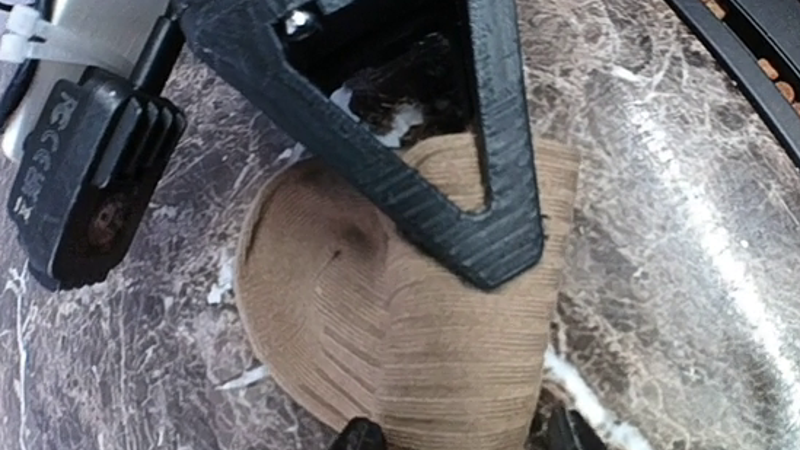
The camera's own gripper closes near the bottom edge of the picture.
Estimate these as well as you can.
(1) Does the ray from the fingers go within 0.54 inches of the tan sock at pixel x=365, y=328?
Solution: no
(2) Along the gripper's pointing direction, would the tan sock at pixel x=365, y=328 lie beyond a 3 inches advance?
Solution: no
